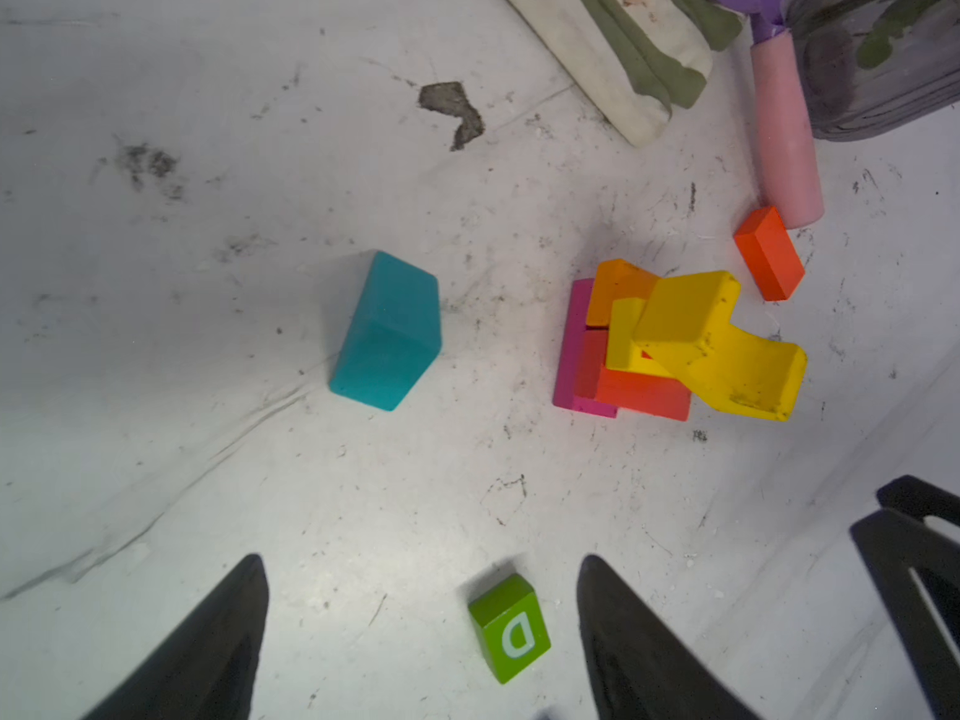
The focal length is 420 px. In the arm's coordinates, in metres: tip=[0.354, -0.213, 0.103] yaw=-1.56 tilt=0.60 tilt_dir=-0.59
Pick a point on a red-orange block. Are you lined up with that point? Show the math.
Red-orange block: pixel (761, 238)
Going straight down, the gripper lands at: (348, 479)
Error right in the image ~ 0.243 m
Error up in the image ~ 0.110 m
Image right, in the arm's axes = (cos(yaw), sin(yaw)) = (cos(-1.56), sin(-1.56)) = (0.011, -1.000)
Image up, in the arm's axes = (-sin(yaw), cos(yaw)) = (1.000, 0.011)
Move = error right * image right + error up * image up = 0.243 * (0.011, -1.000) + 0.110 * (1.000, 0.011) = (0.113, -0.242) m
New position = tip + move = (0.354, -0.213) + (0.113, -0.242) = (0.467, -0.455) m
Length of the move = sqrt(0.113**2 + (-0.242)**2) = 0.267 m
Lined up (within 0.02 m)? 0.267 >= 0.02, so no
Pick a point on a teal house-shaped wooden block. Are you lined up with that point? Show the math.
Teal house-shaped wooden block: pixel (394, 334)
Going straight down, the gripper lands at: (348, 479)
Error right in the image ~ 0.011 m
Error up in the image ~ 0.055 m
Image right, in the arm's axes = (cos(yaw), sin(yaw)) = (cos(-1.56), sin(-1.56)) = (0.011, -1.000)
Image up, in the arm's axes = (-sin(yaw), cos(yaw)) = (1.000, 0.011)
Move = error right * image right + error up * image up = 0.011 * (0.011, -1.000) + 0.055 * (1.000, 0.011) = (0.055, -0.010) m
New position = tip + move = (0.354, -0.213) + (0.055, -0.010) = (0.409, -0.223) m
Length of the move = sqrt(0.055**2 + (-0.010)**2) = 0.056 m
Lined up (within 0.02 m)? 0.056 >= 0.02, so no
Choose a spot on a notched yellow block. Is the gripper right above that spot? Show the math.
Notched yellow block: pixel (625, 355)
Going straight down, the gripper lands at: (348, 479)
Error right in the image ~ 0.106 m
Error up in the image ~ 0.047 m
Image right, in the arm's axes = (cos(yaw), sin(yaw)) = (cos(-1.56), sin(-1.56)) = (0.011, -1.000)
Image up, in the arm's axes = (-sin(yaw), cos(yaw)) = (1.000, 0.011)
Move = error right * image right + error up * image up = 0.106 * (0.011, -1.000) + 0.047 * (1.000, 0.011) = (0.048, -0.105) m
New position = tip + move = (0.354, -0.213) + (0.048, -0.105) = (0.402, -0.318) m
Length of the move = sqrt(0.048**2 + (-0.105)**2) = 0.115 m
Lined up (within 0.02 m)? 0.115 >= 0.02, so no
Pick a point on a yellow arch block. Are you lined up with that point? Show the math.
Yellow arch block: pixel (741, 370)
Going straight down, the gripper lands at: (348, 479)
Error right in the image ~ 0.142 m
Error up in the image ~ 0.041 m
Image right, in the arm's axes = (cos(yaw), sin(yaw)) = (cos(-1.56), sin(-1.56)) = (0.011, -1.000)
Image up, in the arm's axes = (-sin(yaw), cos(yaw)) = (1.000, 0.011)
Move = error right * image right + error up * image up = 0.142 * (0.011, -1.000) + 0.041 * (1.000, 0.011) = (0.043, -0.142) m
New position = tip + move = (0.354, -0.213) + (0.043, -0.142) = (0.397, -0.355) m
Length of the move = sqrt(0.043**2 + (-0.142)**2) = 0.148 m
Lined up (within 0.02 m)? 0.148 >= 0.02, so no
